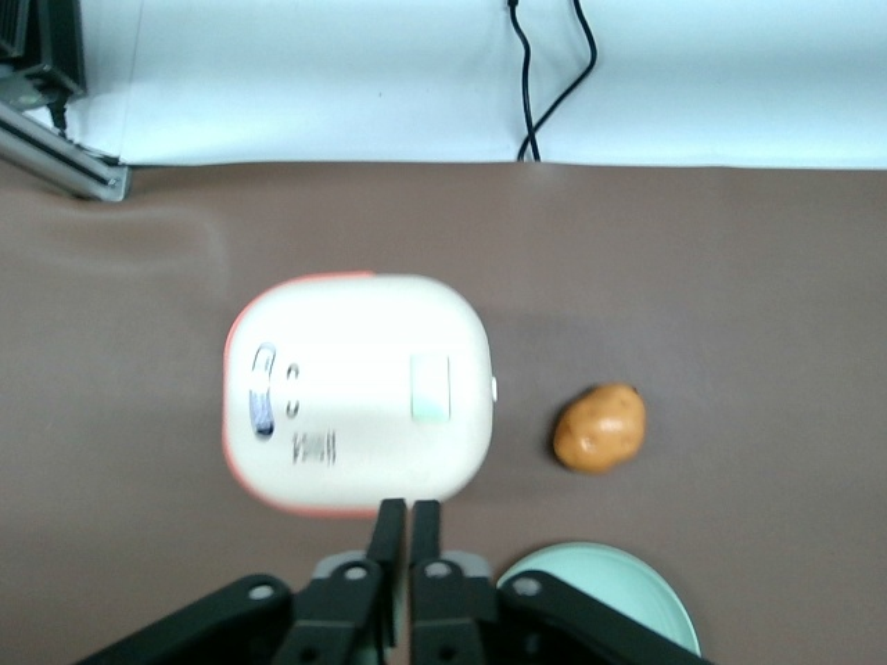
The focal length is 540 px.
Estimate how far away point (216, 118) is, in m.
0.612
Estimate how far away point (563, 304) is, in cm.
54.1
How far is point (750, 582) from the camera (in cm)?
49.0
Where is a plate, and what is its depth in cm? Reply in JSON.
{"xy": [611, 575], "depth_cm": 49.3}
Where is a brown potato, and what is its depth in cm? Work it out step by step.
Pixel: (599, 432)
Edges: (555, 454), (643, 407)
Size in pixels = sqrt((643 - 555)^2 + (454 - 407)^2) = 100 px
Real size ≈ 8.9 cm
Depth = focal length * real size / size in pixels = 540 * 8.9 / 100 = 48.1 cm
